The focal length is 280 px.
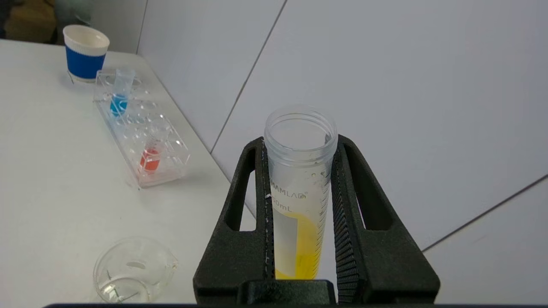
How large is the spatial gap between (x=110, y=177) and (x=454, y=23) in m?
0.538

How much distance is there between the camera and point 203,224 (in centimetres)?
49.8

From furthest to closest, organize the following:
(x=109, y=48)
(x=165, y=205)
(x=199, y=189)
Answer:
(x=109, y=48) > (x=199, y=189) > (x=165, y=205)

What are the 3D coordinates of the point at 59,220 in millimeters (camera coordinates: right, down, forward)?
(-306, 88, 390)

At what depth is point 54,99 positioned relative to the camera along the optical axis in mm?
526

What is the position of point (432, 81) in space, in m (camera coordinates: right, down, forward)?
(0.185, -0.090, 0.327)

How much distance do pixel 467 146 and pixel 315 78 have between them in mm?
223

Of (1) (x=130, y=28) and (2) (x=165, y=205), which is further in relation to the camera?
(1) (x=130, y=28)

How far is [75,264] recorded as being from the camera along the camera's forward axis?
14.34 inches

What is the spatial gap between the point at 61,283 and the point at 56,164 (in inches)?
7.67

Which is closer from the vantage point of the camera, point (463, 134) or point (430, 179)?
point (463, 134)

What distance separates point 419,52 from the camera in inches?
12.98

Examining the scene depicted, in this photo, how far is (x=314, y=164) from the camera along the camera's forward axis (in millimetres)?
114

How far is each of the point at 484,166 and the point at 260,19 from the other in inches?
15.43

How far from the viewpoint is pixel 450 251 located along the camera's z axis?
1.140 ft

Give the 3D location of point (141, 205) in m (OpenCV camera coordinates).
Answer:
(-0.227, 0.080, 0.467)

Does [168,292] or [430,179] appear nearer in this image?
[430,179]

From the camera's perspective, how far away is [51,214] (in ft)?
1.282

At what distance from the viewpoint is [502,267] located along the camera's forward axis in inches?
12.41

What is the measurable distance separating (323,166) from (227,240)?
5.2 cm

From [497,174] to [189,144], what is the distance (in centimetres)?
54.3

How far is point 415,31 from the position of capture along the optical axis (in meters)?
0.328

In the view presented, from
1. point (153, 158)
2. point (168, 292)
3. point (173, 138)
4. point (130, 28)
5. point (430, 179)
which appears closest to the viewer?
point (430, 179)
